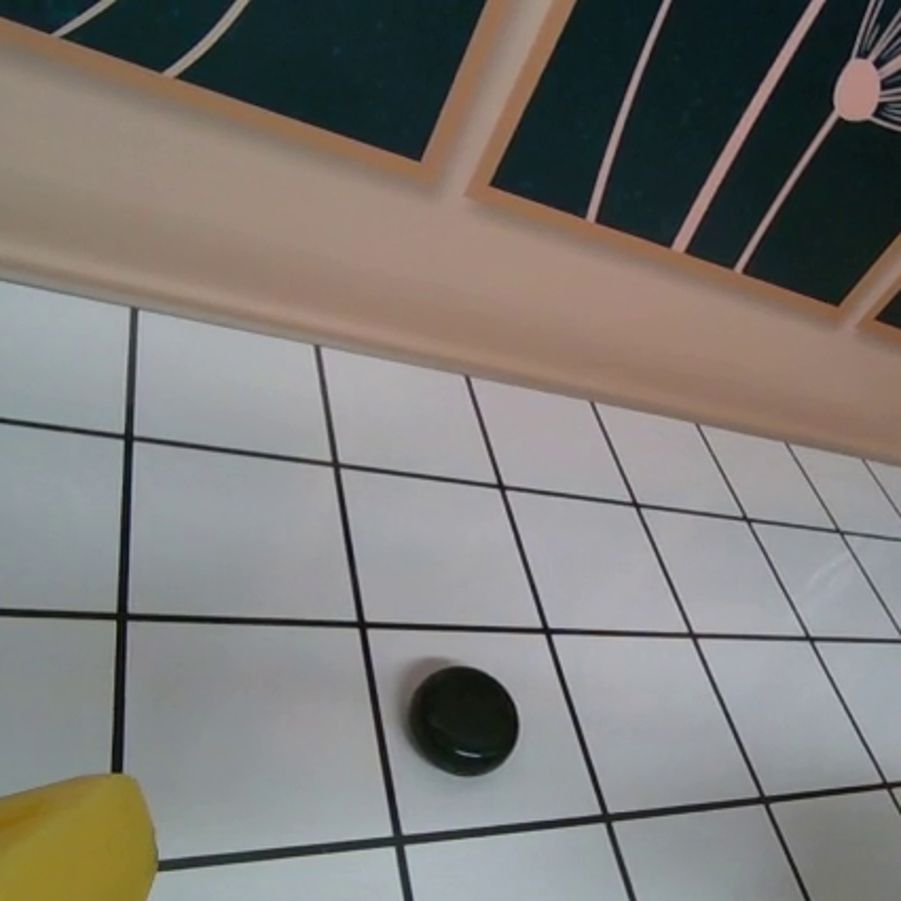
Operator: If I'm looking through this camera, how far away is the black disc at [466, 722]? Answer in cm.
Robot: 35.5 cm
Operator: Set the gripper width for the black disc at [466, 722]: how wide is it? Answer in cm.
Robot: 4.9 cm
